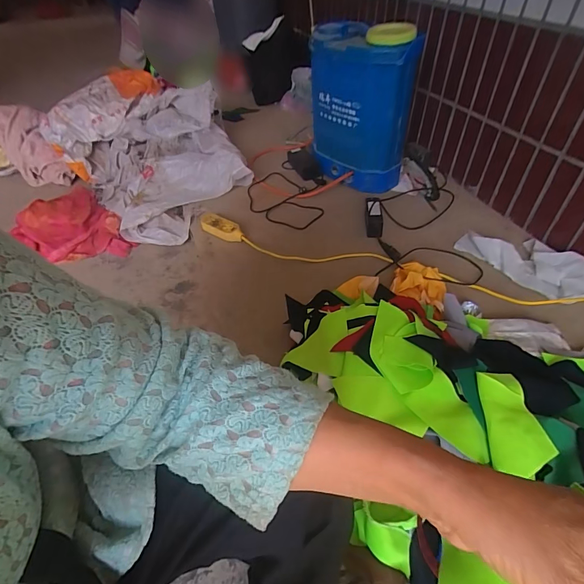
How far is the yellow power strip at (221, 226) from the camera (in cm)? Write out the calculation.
Edges: (200, 218), (243, 237)
Real size ≈ 15.0 cm
Size in the image = √((243 - 200)² + (237 - 218)²) = 47 px
Focal length ≈ 360 px
Distance = focal length · real size / size in the image = 360 · 15.0 / 47 = 114.9 cm
